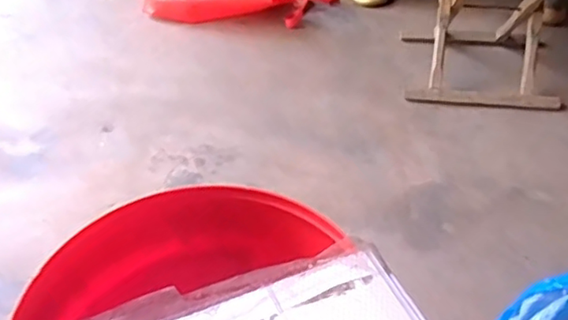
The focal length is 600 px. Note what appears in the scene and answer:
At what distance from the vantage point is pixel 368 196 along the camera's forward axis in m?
1.05

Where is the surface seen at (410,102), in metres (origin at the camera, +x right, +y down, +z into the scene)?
(0.258, -0.117, 1.222)

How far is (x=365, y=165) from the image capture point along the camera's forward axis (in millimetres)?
1099

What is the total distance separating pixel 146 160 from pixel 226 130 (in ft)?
0.56

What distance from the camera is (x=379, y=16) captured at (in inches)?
58.25

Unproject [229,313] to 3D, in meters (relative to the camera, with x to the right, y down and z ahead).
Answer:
(-0.041, 0.116, 0.451)

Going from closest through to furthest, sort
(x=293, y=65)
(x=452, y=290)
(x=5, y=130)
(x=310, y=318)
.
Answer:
(x=310, y=318) → (x=452, y=290) → (x=5, y=130) → (x=293, y=65)

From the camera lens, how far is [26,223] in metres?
0.99

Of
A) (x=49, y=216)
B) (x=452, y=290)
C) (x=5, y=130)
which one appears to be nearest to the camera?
(x=452, y=290)

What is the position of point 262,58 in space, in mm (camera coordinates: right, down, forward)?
(-49, -228, 1354)

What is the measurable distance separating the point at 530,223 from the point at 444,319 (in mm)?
246

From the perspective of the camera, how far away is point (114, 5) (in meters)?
1.54

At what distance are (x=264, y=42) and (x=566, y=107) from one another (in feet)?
2.18

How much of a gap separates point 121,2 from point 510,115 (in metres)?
0.99

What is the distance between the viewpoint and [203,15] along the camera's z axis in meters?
1.44

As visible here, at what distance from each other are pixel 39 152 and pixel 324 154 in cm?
53.5

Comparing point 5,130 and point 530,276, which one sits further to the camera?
point 5,130

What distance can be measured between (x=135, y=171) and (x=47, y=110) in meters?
0.29

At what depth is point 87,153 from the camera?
1124mm

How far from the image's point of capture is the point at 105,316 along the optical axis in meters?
0.45

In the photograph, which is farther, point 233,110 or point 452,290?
point 233,110

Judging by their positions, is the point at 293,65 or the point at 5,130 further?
the point at 293,65

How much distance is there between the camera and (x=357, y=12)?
149.5cm
